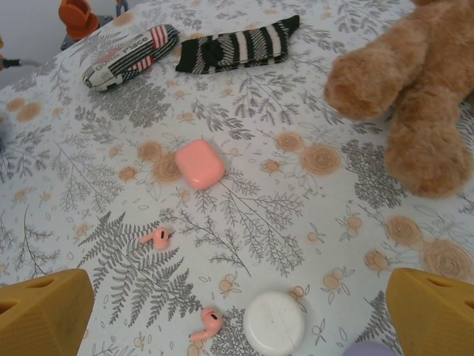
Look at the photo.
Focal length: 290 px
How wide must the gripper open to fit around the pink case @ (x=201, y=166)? 0.042 metres.
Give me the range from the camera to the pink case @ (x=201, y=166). 0.318 metres.
